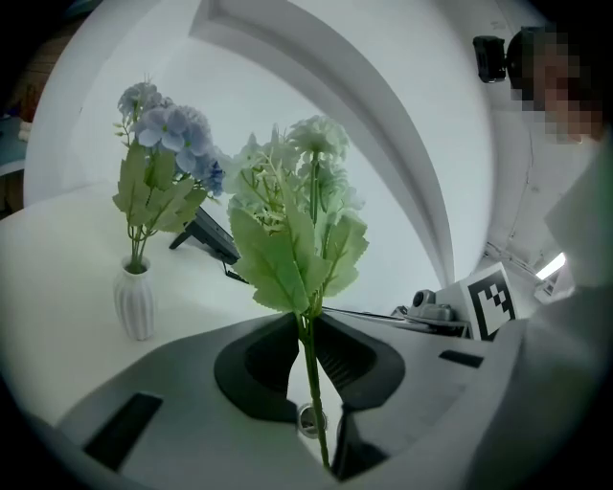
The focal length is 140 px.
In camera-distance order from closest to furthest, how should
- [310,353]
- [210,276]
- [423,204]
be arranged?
[310,353]
[210,276]
[423,204]

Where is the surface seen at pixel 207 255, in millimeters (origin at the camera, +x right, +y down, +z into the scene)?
(-284, 37, 368)

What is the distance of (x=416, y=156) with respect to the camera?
46.3 cm

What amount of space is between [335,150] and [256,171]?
0.062m

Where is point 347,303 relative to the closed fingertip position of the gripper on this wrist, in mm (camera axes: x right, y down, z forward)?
(258, 346, 767)

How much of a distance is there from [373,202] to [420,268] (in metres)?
0.943

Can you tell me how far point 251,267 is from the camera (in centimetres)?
9.6

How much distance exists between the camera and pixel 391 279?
94.4 cm

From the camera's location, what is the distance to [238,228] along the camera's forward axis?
0.311 ft

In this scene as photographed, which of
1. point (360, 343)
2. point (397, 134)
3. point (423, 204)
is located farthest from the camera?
point (423, 204)

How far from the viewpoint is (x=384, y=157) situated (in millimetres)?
522

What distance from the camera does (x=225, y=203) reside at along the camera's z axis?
418 mm

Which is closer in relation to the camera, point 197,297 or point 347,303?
point 197,297

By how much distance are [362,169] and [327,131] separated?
515 millimetres

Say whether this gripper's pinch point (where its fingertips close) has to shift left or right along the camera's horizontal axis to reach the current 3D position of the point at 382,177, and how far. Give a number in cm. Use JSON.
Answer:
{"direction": "right", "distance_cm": 32.9}

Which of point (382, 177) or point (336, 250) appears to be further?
point (382, 177)

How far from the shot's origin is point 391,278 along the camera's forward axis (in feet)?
3.054

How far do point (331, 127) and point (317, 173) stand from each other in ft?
0.132

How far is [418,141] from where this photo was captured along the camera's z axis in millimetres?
384

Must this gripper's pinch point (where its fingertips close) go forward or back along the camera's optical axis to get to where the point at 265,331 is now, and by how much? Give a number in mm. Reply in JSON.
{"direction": "back", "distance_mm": 39}

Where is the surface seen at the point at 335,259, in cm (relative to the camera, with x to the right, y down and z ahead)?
(2.1, 1.2, 10.0)

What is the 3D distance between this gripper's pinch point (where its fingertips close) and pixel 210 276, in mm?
323

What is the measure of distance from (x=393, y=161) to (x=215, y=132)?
0.694 metres

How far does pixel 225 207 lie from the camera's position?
0.425 m

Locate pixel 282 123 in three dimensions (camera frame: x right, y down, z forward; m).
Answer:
(-0.074, -0.367, 0.370)

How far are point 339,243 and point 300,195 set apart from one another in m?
0.044

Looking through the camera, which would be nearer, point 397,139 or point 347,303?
point 397,139
